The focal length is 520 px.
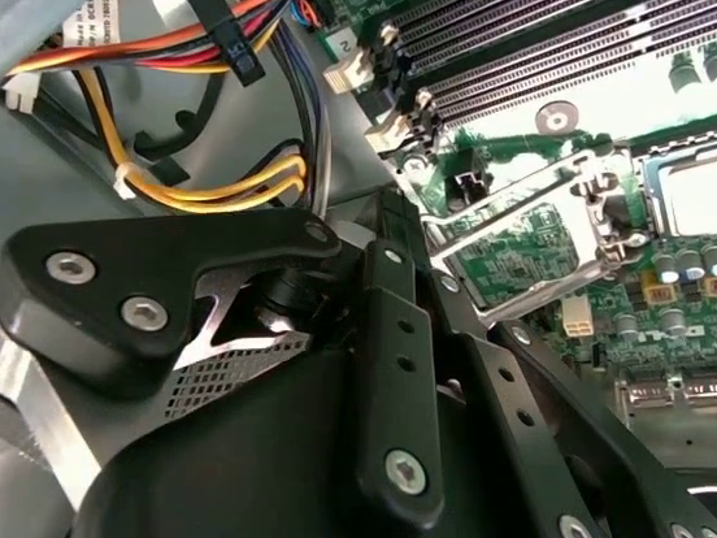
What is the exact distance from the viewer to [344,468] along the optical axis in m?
0.065

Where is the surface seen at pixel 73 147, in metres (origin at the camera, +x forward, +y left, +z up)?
(0.184, 0.104, 0.044)

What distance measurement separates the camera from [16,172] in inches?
6.47

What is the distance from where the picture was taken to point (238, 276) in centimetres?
9.8

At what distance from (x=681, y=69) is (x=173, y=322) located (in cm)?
13.0

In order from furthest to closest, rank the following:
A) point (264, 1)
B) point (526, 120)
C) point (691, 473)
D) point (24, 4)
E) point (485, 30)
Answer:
point (691, 473) > point (526, 120) > point (485, 30) > point (264, 1) > point (24, 4)

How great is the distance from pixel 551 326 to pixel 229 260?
0.164m

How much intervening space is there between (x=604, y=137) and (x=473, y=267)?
0.071m

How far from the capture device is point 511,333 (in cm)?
11.9

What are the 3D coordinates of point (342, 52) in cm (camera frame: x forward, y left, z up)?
(13.8, 0.4, 5.9)

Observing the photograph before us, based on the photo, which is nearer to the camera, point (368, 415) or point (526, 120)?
point (368, 415)

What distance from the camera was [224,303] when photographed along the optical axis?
102 mm

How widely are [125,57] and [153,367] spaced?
6.6cm

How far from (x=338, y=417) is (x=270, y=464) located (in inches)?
0.56

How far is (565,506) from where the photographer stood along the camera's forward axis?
72 millimetres

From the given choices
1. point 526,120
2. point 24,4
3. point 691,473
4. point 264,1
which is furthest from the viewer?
point 691,473

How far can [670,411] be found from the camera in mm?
239

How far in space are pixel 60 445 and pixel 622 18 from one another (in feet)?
0.438

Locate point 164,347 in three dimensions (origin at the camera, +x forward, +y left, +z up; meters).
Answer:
(0.071, 0.027, -0.011)

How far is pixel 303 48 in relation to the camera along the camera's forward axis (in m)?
0.136

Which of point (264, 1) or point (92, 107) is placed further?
point (92, 107)

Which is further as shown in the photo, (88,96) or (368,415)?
(88,96)

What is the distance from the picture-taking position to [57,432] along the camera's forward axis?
67 millimetres
